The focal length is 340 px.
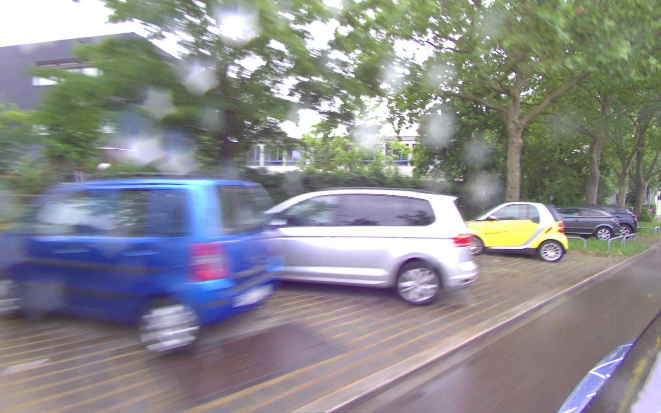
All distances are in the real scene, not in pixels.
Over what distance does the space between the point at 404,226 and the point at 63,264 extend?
13.3 ft

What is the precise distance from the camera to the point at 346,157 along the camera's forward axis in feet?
85.0

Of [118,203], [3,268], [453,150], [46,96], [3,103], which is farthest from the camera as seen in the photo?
[453,150]

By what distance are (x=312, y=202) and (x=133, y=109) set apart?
4.04 meters

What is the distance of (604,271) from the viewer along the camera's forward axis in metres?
7.61

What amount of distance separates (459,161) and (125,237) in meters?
17.7

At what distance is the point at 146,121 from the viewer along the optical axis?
7705 mm

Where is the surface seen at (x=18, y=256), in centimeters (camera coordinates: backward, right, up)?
(-366, -330, -56)

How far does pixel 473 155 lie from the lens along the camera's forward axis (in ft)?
59.8

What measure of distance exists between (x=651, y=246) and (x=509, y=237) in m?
7.15

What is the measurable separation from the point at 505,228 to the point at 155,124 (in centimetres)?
928

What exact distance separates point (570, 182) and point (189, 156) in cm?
3326

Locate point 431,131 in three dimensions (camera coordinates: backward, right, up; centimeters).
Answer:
(-2096, 645, 420)

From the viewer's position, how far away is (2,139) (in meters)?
15.2

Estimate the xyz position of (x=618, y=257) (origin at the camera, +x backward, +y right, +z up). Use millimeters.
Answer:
(-9698, 8303, -1489)

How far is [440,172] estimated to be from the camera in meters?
19.2

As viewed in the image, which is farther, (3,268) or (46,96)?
(46,96)

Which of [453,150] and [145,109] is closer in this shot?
[145,109]

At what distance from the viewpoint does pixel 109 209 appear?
11.3ft

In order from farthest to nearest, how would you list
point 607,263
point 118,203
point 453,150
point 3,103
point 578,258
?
point 453,150 → point 3,103 → point 578,258 → point 607,263 → point 118,203

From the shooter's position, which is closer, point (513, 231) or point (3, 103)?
point (513, 231)

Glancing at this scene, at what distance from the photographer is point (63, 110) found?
6841mm

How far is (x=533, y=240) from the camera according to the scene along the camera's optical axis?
8.95 metres
